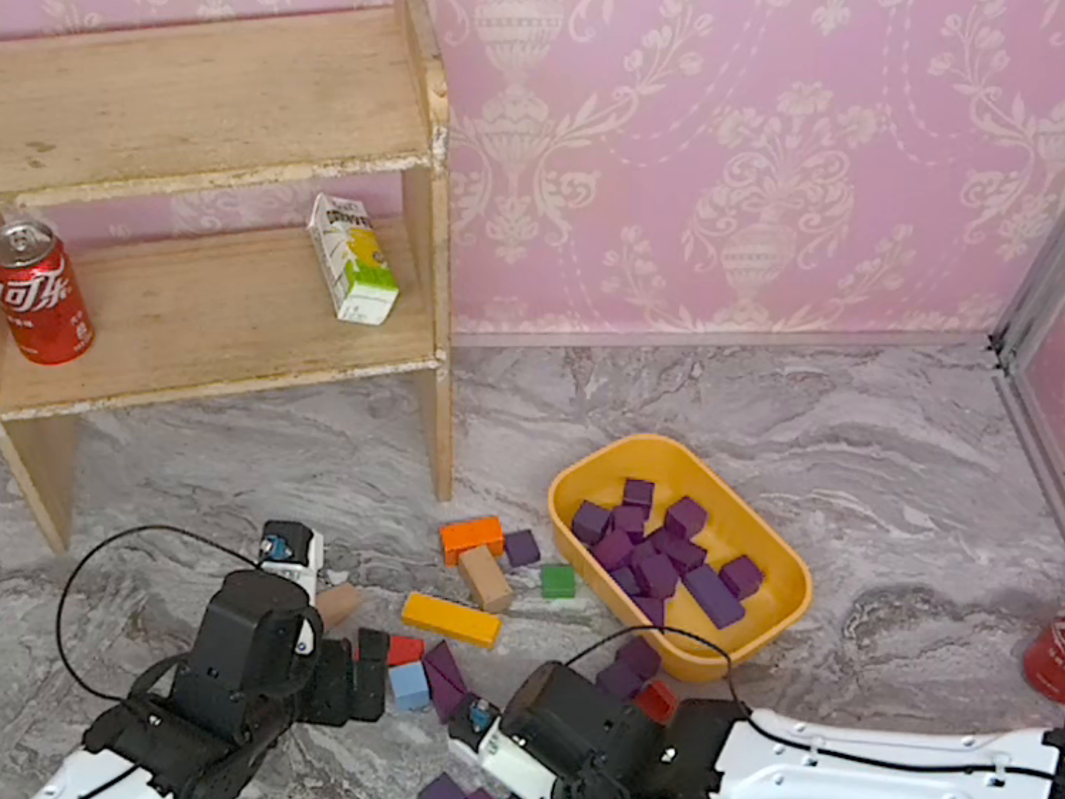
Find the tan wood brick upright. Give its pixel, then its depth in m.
(481, 570), 1.011 m
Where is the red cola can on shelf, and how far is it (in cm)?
(46, 308), 85.8 cm
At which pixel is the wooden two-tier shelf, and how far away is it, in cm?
(188, 315), 96.0 cm
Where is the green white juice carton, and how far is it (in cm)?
(358, 275), 91.2 cm
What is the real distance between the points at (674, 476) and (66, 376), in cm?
57.8
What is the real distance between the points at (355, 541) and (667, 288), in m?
0.464
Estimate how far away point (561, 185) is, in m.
1.095
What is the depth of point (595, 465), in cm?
104.4
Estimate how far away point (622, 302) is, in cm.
122.2
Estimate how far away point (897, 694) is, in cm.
95.7
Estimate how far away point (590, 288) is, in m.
1.214
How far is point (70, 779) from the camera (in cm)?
56.5
